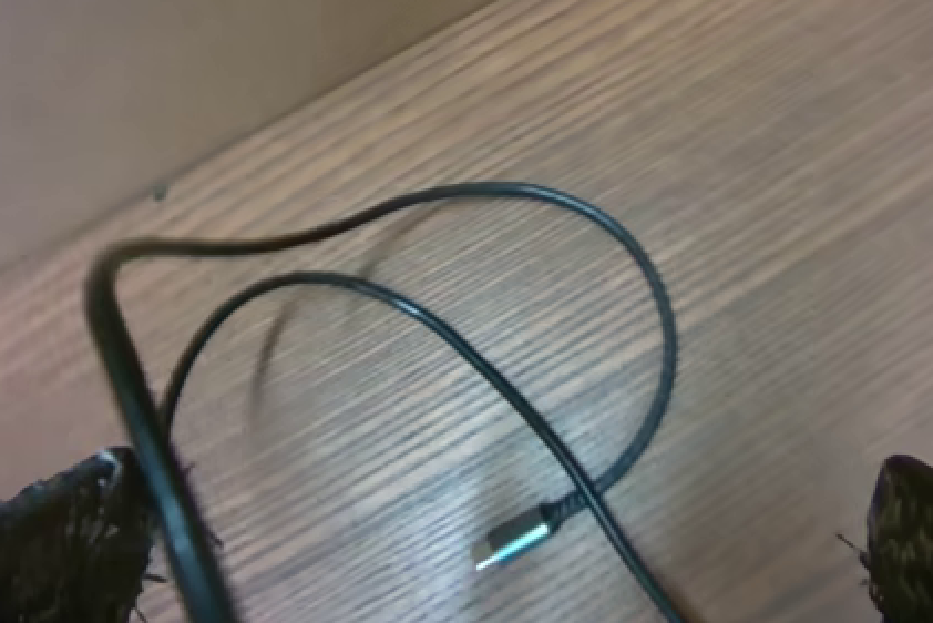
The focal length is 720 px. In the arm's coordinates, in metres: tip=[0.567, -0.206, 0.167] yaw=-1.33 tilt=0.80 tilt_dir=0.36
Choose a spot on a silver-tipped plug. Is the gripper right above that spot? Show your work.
Silver-tipped plug: pixel (508, 542)
Where the gripper would land: (582, 493)
Error right in the image ≈ -0.025 m
Error up in the image ≈ -0.017 m
Image right, in the arm's axes = (cos(yaw), sin(yaw)) = (cos(-1.33), sin(-1.33)) = (0.238, -0.971)
Image up, in the arm's axes = (-sin(yaw), cos(yaw)) = (0.971, 0.238)
Move = error right × image right + error up × image up = -0.025 × (0.238, -0.971) + (-0.017) × (0.971, 0.238) = (-0.022, 0.020) m
New position = tip + move = (0.567, -0.206) + (-0.022, 0.020) = (0.545, -0.186) m
Distance to move = √((-0.022)² + 0.020²) = 0.030 m
Lined up (within 0.02 m)? 0.030 ≥ 0.02, so no
